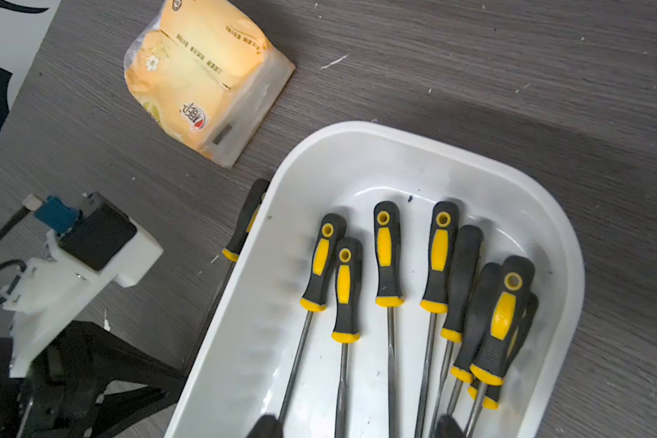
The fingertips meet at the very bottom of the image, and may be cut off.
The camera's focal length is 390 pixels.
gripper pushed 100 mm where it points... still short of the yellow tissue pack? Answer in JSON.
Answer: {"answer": true}
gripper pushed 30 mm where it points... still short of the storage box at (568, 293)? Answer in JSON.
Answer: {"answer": true}
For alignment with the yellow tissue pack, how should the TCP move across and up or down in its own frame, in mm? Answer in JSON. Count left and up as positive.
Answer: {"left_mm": 129, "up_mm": 43}
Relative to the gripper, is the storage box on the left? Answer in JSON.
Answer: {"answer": false}
